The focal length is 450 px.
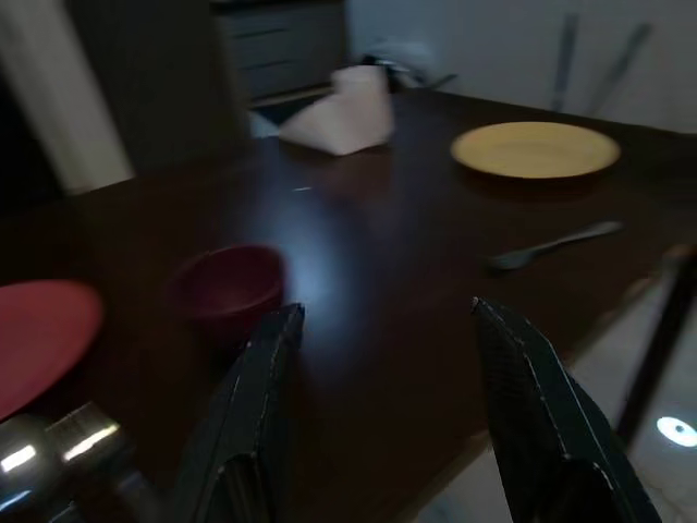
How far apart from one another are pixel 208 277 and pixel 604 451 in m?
0.355

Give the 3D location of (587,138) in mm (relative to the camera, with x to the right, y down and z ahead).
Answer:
(351, -182, 655)

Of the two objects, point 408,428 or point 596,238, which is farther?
point 596,238

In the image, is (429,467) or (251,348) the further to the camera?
(429,467)

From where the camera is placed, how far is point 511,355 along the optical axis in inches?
3.33

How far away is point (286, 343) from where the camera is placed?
9.2 cm

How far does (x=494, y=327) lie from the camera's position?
9.4 centimetres

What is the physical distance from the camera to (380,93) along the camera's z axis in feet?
2.422

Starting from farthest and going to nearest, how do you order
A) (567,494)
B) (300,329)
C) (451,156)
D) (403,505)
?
(451,156)
(403,505)
(300,329)
(567,494)

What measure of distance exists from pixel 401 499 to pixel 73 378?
28.5cm

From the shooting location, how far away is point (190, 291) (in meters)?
0.372

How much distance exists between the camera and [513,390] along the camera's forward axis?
0.082 m

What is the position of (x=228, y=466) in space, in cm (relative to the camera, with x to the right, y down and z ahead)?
(-1.8, 3.0, 6.5)

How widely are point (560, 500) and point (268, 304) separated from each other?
0.870 ft

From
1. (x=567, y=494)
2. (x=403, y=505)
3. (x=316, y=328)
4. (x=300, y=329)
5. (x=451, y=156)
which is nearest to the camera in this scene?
(x=567, y=494)

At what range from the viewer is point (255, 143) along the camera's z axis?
2.793 feet

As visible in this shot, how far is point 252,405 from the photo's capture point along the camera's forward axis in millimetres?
74

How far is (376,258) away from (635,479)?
15.76 inches

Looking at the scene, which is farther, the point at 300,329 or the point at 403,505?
the point at 403,505

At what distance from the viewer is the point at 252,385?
3.05 inches

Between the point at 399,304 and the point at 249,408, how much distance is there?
1.074ft

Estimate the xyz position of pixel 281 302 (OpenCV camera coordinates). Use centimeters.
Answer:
(-5.2, 3.1, 33.3)
